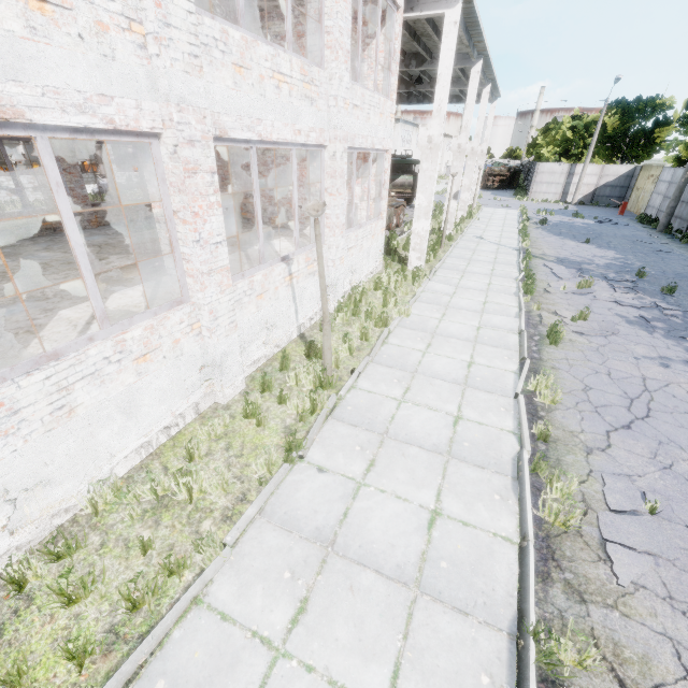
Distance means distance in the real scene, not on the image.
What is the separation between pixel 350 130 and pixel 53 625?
10.1m

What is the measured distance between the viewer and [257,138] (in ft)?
18.5

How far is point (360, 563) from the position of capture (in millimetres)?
3789

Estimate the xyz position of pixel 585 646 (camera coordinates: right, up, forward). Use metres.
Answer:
(2.24, -2.81, 3.20)

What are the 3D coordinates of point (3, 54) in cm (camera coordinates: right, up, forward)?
(-276, 235, 279)

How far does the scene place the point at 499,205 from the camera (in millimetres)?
32219

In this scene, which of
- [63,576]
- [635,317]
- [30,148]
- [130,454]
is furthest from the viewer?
[30,148]

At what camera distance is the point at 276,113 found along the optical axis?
595 centimetres

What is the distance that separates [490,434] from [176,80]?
6.47 metres

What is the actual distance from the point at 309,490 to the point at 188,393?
99.1 inches

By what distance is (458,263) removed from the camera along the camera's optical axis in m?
14.6

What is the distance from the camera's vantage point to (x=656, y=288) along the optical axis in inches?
489

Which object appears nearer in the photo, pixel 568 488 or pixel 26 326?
pixel 568 488

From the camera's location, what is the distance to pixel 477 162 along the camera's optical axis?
2800cm

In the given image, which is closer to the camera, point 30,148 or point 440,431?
point 440,431

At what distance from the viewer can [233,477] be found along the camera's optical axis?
15.5ft

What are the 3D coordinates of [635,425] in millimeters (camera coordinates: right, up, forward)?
(5024, -1397, 5922)

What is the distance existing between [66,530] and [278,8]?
14569 mm

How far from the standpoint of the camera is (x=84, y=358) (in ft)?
12.8

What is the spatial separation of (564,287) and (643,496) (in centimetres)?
896

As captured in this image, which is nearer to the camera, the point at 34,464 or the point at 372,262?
the point at 34,464

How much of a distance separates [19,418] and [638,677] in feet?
20.5

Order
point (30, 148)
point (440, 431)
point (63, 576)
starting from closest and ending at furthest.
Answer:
point (63, 576) → point (440, 431) → point (30, 148)
